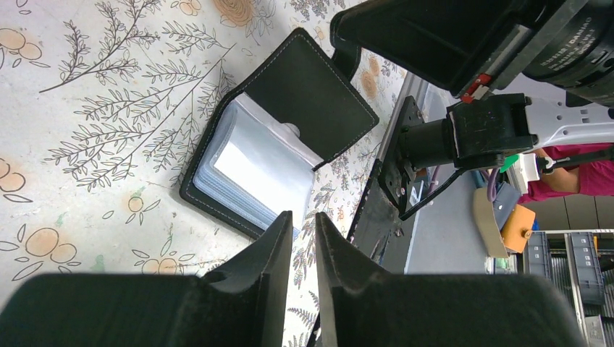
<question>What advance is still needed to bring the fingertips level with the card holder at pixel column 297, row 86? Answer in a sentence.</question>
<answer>Looking down the gripper's axis, the fingertips are behind the card holder at pixel column 297, row 86 by 11.4 centimetres.</answer>
